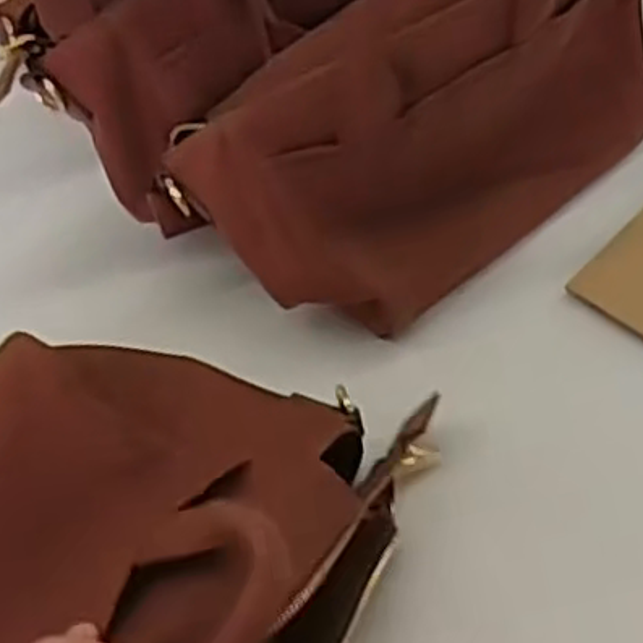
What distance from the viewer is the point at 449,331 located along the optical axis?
581 mm

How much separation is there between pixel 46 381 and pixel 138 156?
0.18m

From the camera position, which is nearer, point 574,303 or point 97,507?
point 97,507

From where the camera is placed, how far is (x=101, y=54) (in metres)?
0.58

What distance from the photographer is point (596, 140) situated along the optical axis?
0.64m

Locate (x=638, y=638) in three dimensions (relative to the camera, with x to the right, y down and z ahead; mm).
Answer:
(153, 152, 478)

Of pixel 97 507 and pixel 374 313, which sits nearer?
pixel 97 507

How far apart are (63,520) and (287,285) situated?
0.590ft

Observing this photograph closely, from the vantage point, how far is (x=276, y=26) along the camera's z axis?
1.988 feet

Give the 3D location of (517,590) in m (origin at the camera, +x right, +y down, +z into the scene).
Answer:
(0.097, 0.133, 0.497)

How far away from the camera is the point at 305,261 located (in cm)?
57.2

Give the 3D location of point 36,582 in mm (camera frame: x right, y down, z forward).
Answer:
(-128, 117, 463)

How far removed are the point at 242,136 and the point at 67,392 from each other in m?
0.17

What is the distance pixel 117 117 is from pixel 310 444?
23.1cm

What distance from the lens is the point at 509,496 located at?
51.4 centimetres

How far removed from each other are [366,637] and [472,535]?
0.240 ft

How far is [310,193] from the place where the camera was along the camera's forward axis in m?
0.57

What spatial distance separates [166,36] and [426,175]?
0.16 m

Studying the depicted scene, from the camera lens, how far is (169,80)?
0.60 meters

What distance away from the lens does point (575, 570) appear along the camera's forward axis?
19.51 inches
